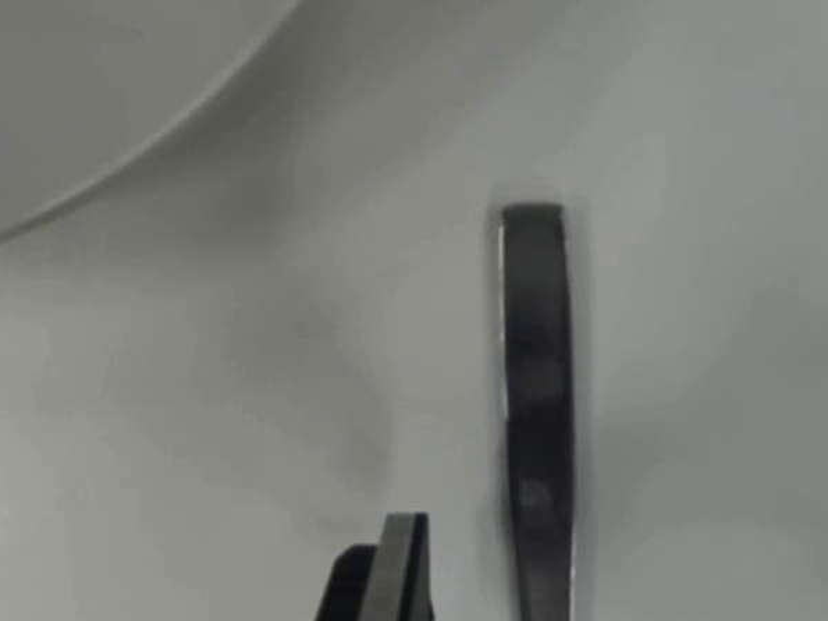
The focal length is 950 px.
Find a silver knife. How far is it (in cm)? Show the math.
Pixel: (530, 222)
Opposite edges: (506, 467), (573, 465)
Apparent size = sqrt((573 - 506)^2 + (467 - 465)^2) = 67 px
True size ≈ 1.1 cm
Depth = focal length * true size / apparent size = 950 * 1.1 / 67 = 15.6 cm
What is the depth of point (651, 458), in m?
0.158
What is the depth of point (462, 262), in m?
0.149
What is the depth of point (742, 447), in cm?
15.5
